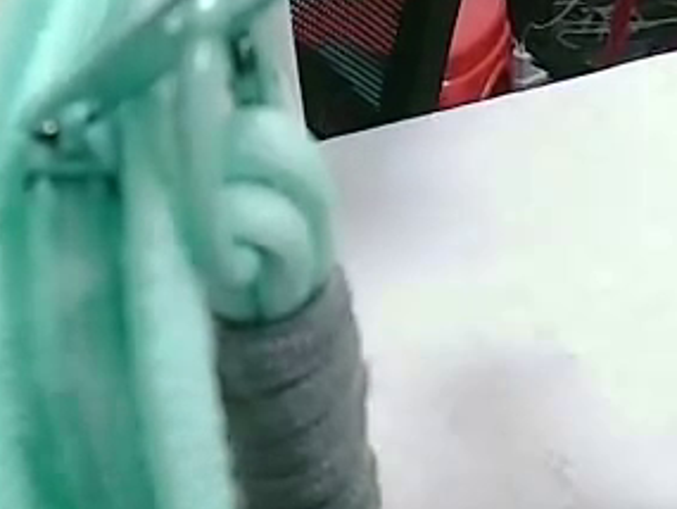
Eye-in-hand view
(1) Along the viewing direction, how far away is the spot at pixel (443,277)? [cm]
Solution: Somewhere near 42 centimetres.
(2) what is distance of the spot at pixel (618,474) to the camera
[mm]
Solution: Around 333 millimetres.
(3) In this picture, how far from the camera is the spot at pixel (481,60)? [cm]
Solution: Roughly 141 centimetres from the viewpoint.
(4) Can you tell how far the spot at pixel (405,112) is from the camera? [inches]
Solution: Estimated at 26 inches.
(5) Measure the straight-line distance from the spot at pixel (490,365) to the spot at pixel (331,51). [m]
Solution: 0.28 metres
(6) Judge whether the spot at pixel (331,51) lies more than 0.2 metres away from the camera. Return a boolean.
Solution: true
